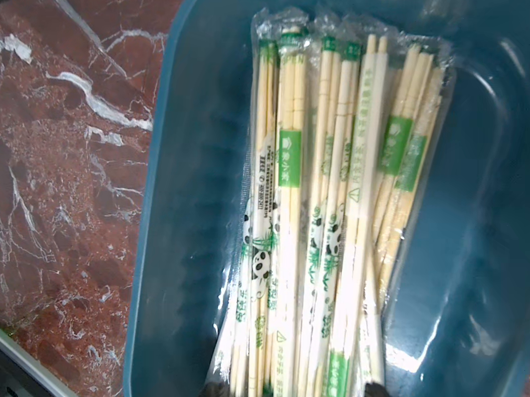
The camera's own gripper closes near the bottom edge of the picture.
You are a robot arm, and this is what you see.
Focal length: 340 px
**Question:** Figure out the distance from the fingertips to the green label at [399, 124].
a: 68 millimeters
b: 428 millimeters
c: 231 millimeters
d: 125 millimeters
**Answer:** d

